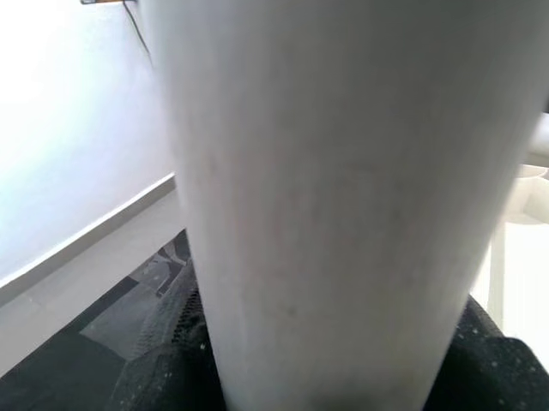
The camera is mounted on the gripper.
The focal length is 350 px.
The point at (x=486, y=332) lies at a distance from the leg at (x=327, y=198) of about 4.3 cm.
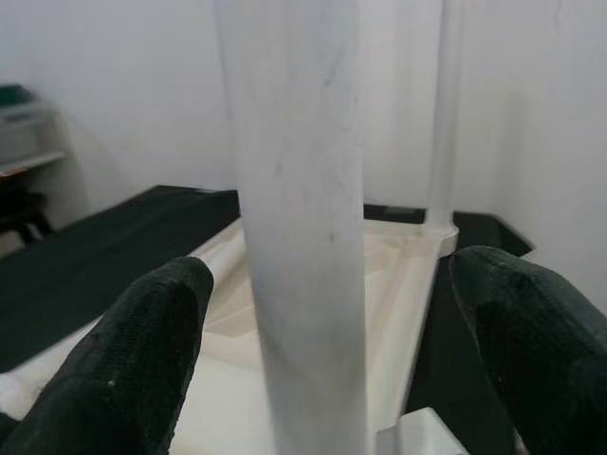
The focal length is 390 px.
The point at (x=15, y=251) lies at a distance from the thin white post at (x=441, y=113) of about 85.3 cm.
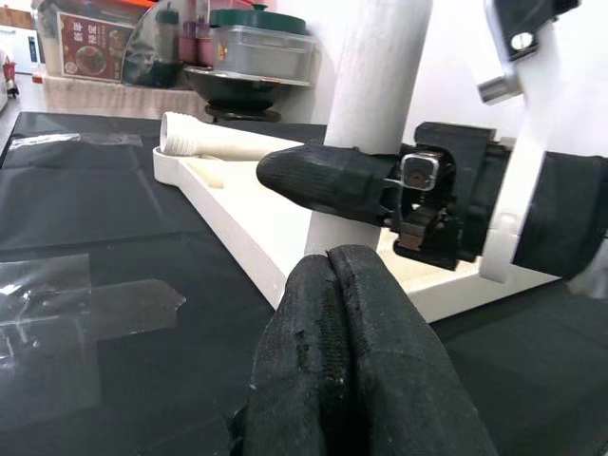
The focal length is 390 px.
The leg at (x=380, y=75) lies at a distance from the point at (x=485, y=275) of about 9.0 cm.
